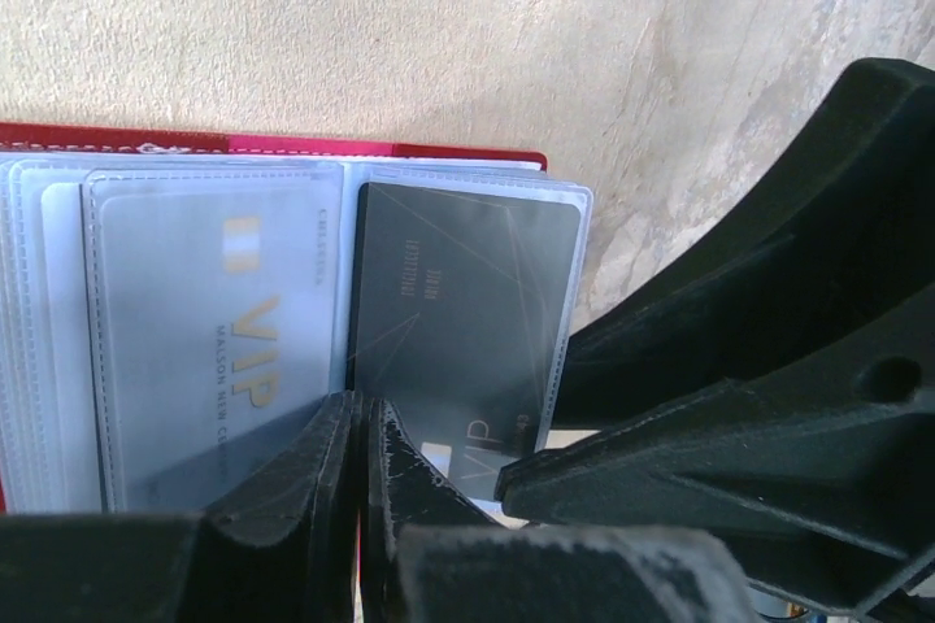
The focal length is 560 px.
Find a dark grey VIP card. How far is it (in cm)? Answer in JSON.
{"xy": [466, 253], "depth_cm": 13.4}
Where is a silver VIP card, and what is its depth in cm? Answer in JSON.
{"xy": [211, 240], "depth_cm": 11.0}
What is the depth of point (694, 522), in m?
0.134
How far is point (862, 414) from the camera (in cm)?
9.9
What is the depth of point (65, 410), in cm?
10.3
